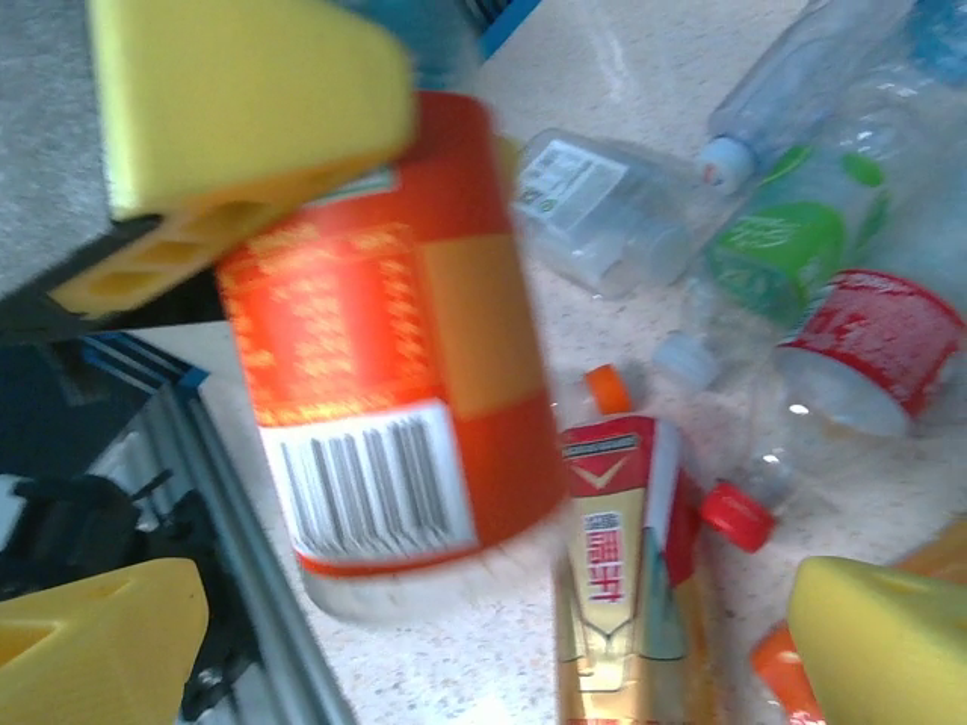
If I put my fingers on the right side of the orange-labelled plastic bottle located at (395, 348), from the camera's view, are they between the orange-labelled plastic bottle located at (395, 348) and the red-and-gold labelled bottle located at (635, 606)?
yes

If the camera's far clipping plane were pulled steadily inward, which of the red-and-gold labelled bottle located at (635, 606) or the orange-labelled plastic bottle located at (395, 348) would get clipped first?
the red-and-gold labelled bottle

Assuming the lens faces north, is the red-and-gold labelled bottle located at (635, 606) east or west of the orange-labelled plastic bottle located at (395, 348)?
east

